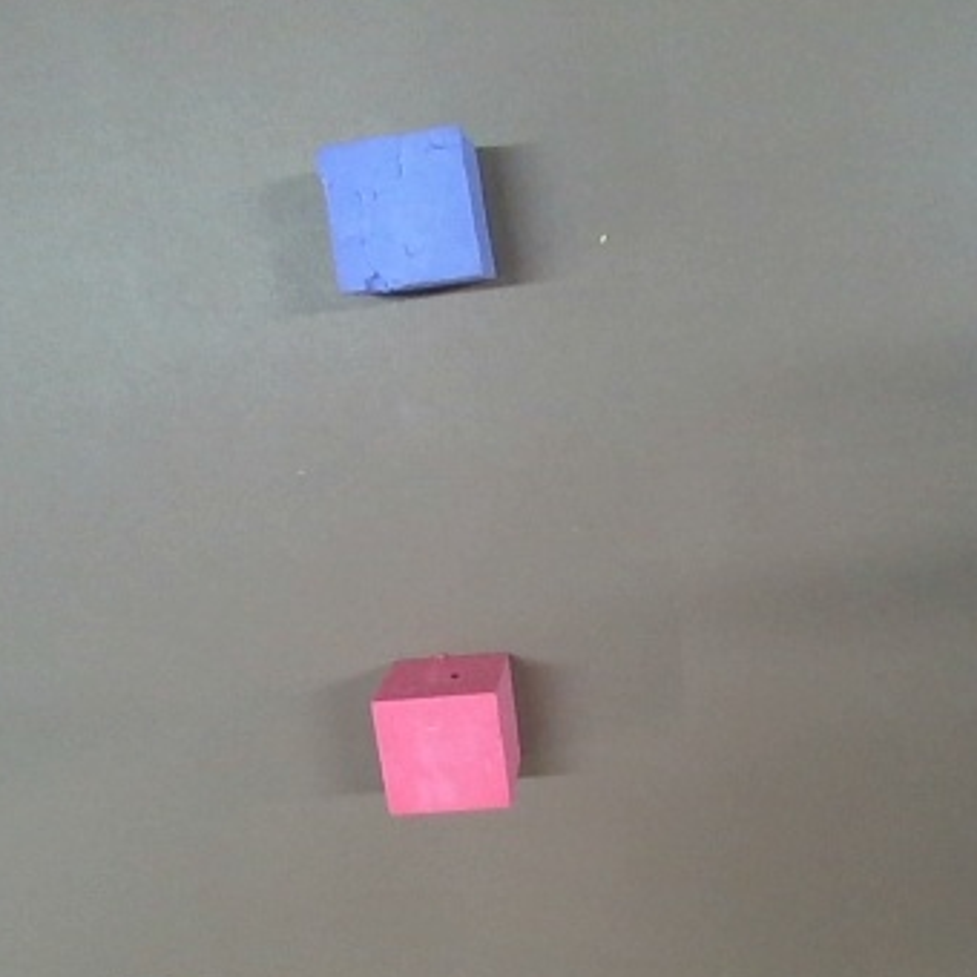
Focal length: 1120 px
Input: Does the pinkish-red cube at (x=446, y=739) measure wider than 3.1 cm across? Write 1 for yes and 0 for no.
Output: 1
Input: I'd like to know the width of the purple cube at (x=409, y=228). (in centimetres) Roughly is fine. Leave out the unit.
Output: 6
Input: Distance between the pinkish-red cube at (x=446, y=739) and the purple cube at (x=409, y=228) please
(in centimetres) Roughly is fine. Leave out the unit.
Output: 23
